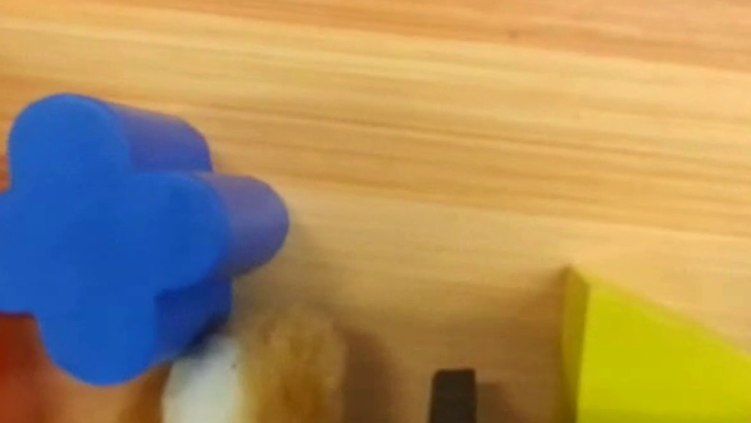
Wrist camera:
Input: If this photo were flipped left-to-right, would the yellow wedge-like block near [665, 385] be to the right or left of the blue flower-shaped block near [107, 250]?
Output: Left
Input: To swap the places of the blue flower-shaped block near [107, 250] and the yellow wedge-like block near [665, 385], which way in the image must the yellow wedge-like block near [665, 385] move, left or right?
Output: Left
